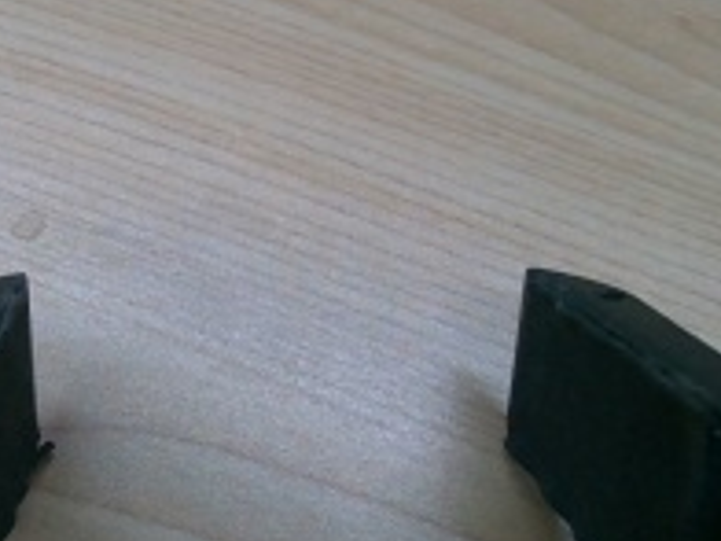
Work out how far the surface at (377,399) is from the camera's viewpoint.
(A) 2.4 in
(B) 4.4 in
(B)
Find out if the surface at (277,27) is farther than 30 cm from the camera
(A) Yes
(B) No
(B)
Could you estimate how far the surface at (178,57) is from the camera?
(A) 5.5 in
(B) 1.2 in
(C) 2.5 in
(A)
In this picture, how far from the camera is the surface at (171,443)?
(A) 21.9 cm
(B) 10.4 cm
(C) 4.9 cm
(B)
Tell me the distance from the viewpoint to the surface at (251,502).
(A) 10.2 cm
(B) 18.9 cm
(A)
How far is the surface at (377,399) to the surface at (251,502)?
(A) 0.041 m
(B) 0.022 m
(B)
